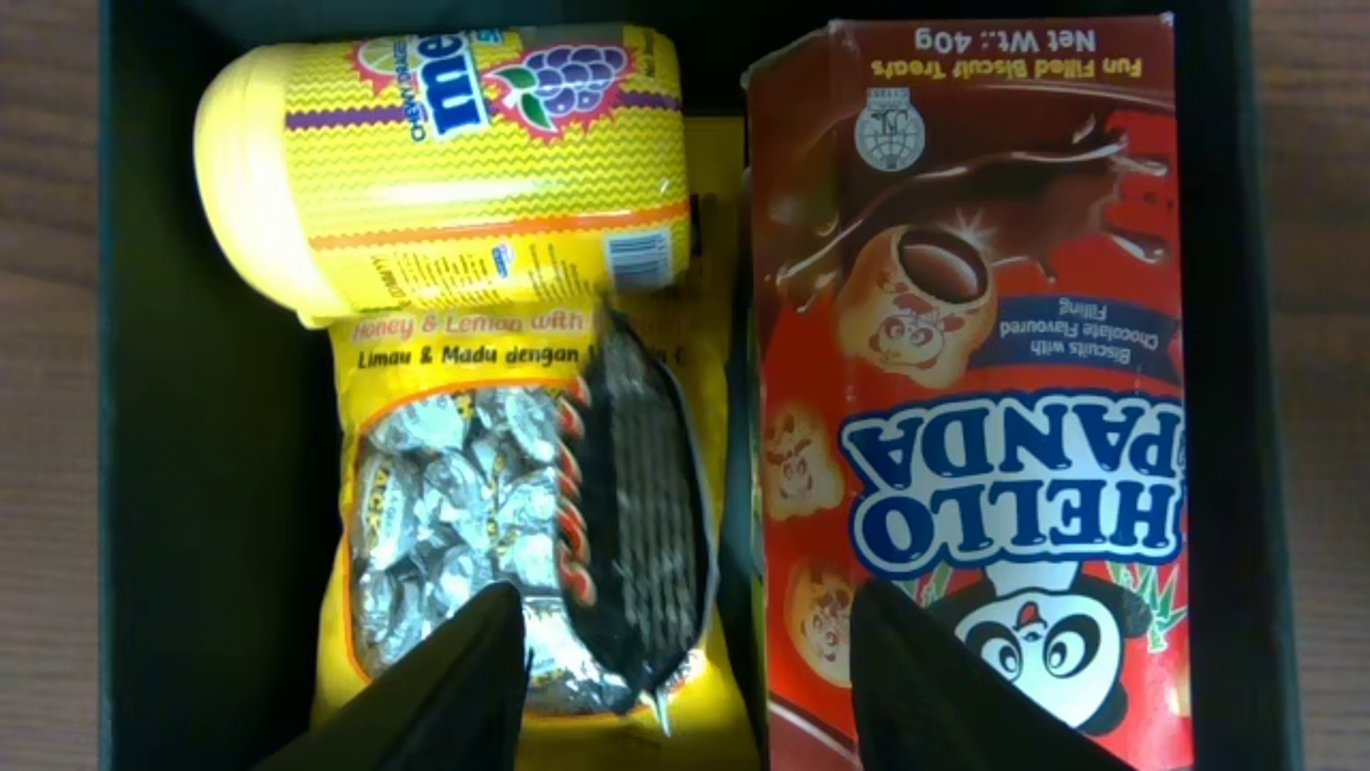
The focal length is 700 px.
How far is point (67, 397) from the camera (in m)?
0.20
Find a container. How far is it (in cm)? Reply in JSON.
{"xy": [217, 373], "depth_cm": 14.0}
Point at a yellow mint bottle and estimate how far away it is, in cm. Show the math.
Pixel: (439, 170)
Endpoints: (202, 192), (684, 154)
Apparent span = √((684 − 202)² + (192 − 154)²) = 483 px
Real span ≈ 9.0 cm
Distance = focal length × real span / apparent span = 700 × 9.0 / 483 = 13.0 cm
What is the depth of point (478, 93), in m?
0.12
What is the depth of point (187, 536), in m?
0.13
